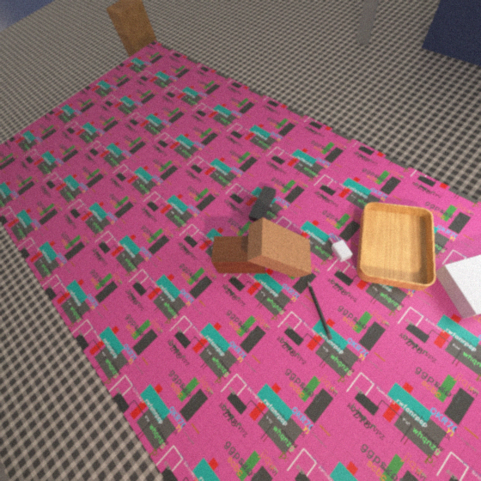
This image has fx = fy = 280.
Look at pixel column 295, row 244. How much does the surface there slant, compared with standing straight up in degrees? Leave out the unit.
44
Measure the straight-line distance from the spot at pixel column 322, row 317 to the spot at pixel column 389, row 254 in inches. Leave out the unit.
7.8
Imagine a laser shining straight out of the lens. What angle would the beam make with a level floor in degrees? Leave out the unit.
62
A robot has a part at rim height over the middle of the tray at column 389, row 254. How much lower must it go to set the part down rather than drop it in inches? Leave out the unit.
1.1
